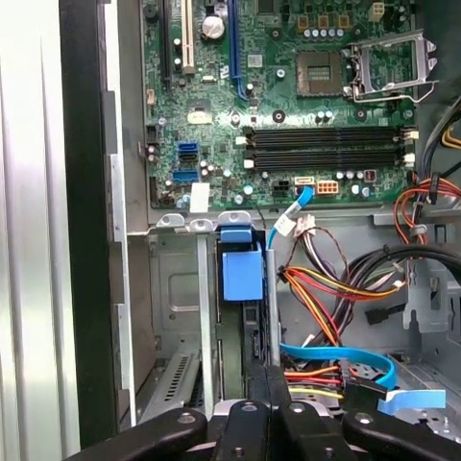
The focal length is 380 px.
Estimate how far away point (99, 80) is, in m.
0.19
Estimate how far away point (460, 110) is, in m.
0.33
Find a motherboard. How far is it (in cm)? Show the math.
Location: (254, 114)
Edges: (145, 105), (413, 103)
Size in pixels = √((413 − 145)² + (105 − 103)²) = 268 px
Physical size ≈ 24.3 cm
Depth = focal length × physical size ÷ size in pixels = 380 × 24.3 ÷ 268 = 34.5 cm
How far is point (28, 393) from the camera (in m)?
0.36
